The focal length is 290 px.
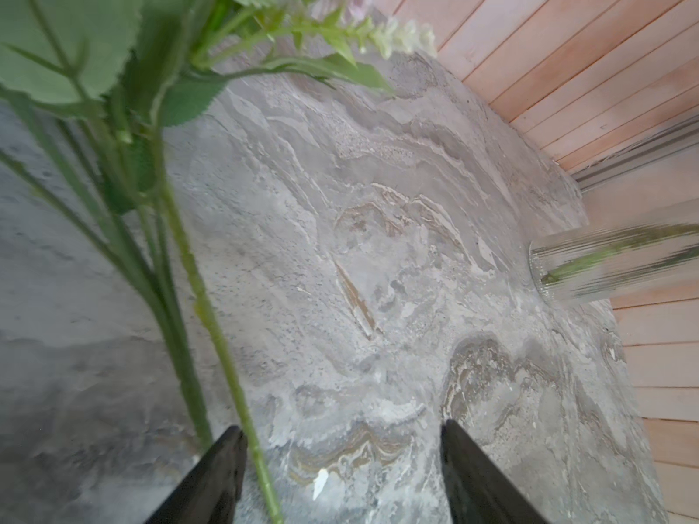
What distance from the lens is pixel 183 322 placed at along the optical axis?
0.421 ft

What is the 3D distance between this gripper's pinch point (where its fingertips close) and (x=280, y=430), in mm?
63

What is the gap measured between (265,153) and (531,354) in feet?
1.039

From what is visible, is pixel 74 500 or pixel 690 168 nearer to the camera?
pixel 74 500

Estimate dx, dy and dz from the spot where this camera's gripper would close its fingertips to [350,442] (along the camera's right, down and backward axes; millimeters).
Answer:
(4, 41, -70)

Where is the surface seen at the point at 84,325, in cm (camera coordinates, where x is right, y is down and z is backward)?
(-10.1, 2.3, -10.8)

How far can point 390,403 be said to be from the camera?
0.186 meters

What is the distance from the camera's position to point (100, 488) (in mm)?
99

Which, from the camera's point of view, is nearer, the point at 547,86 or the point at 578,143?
the point at 547,86

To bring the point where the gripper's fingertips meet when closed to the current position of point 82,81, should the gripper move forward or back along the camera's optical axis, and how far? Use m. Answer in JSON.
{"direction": "back", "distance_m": 0.018}

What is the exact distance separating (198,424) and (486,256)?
0.287 meters

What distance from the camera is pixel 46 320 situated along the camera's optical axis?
10.2cm

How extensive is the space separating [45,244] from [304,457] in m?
0.140

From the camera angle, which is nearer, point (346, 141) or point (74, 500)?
point (74, 500)

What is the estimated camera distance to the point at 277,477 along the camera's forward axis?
135mm

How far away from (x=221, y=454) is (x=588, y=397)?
1.534 ft

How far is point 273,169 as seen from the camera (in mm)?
178

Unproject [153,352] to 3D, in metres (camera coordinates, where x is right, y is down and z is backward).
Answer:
(-0.081, 0.035, -0.119)

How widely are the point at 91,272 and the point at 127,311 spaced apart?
19mm

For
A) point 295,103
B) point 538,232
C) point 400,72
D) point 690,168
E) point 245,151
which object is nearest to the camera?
point 245,151

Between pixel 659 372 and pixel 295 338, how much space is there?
71.5 centimetres

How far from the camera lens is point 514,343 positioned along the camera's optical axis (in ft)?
0.978

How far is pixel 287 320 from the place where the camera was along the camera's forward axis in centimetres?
15.8

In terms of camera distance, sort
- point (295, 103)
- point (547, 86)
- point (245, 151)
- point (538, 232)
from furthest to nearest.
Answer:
point (547, 86) > point (538, 232) > point (295, 103) > point (245, 151)

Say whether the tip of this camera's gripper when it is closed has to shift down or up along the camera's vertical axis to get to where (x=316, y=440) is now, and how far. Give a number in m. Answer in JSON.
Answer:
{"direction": "down", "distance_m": 0.034}

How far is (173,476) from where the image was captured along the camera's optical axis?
112 millimetres

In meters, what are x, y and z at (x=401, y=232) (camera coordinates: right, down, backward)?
(0.041, -0.022, -0.235)
